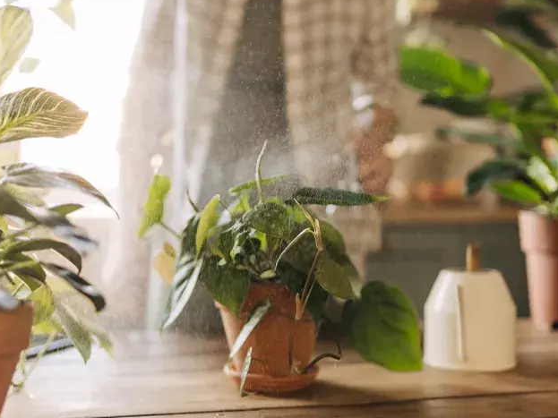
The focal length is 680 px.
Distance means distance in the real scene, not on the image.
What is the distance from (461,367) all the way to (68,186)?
2.35ft

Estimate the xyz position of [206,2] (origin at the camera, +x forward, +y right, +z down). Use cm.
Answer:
(127, -14, -39)

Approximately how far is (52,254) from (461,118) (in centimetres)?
130

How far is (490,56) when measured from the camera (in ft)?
6.75

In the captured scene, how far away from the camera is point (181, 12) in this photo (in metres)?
1.27

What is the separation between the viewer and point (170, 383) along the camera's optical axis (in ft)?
3.26

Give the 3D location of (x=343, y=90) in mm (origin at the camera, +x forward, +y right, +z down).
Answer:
(1350, 128, -234)

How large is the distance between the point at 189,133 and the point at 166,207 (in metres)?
0.15

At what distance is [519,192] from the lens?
1475 mm

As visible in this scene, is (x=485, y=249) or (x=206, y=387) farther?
(x=485, y=249)

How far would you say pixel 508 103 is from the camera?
4.99ft

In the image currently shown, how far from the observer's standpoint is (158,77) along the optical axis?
1.27 m

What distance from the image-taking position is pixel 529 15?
206 centimetres

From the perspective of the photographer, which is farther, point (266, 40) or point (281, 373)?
point (266, 40)

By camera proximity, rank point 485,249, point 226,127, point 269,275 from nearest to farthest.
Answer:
point 269,275 → point 226,127 → point 485,249

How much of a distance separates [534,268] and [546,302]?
0.24ft

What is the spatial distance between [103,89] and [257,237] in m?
0.49

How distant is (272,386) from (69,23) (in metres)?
0.67

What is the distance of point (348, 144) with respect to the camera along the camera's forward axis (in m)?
1.33

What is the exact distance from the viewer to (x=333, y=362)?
3.71 ft

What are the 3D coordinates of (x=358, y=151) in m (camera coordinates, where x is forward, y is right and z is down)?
(1.35, 0.16, -0.11)

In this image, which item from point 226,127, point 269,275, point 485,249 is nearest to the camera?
point 269,275

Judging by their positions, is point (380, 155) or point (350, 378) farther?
point (380, 155)
